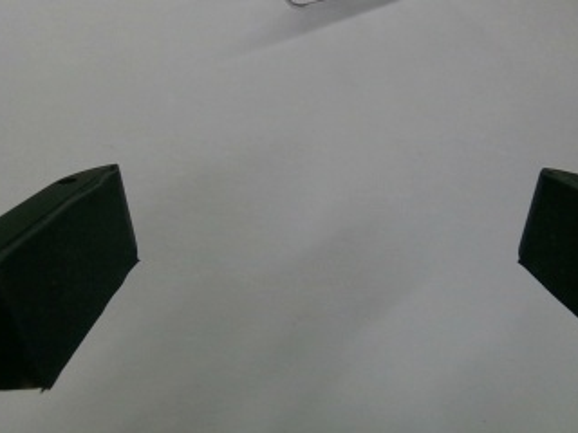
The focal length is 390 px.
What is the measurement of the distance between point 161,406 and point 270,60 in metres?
0.208

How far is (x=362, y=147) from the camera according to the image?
0.224 metres

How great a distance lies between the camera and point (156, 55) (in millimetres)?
251

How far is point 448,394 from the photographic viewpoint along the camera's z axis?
158 millimetres

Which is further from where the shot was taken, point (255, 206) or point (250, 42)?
point (250, 42)

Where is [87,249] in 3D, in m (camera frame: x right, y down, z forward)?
(-0.038, 0.006, 0.075)

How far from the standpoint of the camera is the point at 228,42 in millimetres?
263

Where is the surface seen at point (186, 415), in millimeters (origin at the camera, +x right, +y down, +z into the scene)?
(-38, 75, 148)

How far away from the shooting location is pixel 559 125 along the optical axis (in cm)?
24.6

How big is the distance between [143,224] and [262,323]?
75mm

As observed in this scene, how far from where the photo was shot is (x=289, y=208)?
7.86 inches

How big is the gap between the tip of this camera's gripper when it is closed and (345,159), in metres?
0.117

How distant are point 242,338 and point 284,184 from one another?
81mm

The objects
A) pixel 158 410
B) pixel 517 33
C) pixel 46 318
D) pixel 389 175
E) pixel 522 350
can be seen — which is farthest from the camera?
pixel 517 33

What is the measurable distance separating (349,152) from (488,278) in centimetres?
9.8

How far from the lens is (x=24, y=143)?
20.8 centimetres

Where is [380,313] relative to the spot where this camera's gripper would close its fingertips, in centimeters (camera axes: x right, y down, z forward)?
(3.2, 4.8, 6.7)

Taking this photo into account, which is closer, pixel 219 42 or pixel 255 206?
pixel 255 206

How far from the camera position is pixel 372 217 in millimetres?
200

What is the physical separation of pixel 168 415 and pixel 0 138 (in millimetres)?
168

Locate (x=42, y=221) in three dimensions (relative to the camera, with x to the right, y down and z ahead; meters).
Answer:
(-0.040, 0.001, 0.065)

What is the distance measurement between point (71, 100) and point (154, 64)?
53 millimetres

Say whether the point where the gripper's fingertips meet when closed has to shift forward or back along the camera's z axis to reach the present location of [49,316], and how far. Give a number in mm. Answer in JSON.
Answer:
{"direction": "back", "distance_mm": 42}

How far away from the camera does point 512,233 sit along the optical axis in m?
0.201

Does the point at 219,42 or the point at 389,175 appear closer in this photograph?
the point at 389,175

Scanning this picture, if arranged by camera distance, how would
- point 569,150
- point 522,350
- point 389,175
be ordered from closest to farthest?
point 522,350, point 389,175, point 569,150

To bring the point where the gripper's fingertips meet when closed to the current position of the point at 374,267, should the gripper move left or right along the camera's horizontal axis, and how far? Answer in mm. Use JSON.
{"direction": "right", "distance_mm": 32}
